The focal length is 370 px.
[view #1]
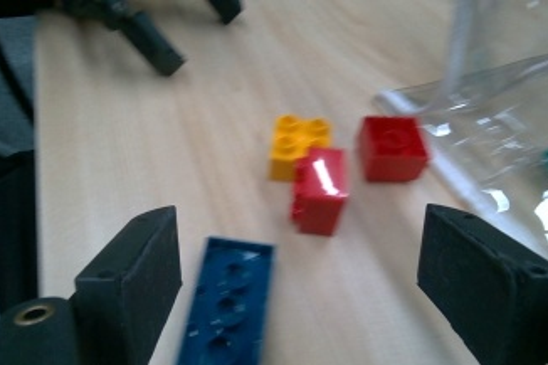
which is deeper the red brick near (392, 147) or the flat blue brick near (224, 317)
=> red brick
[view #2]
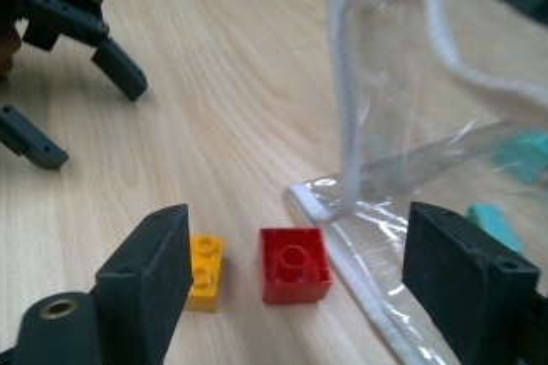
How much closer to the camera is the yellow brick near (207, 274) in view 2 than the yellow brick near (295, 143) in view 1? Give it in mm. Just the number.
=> 25
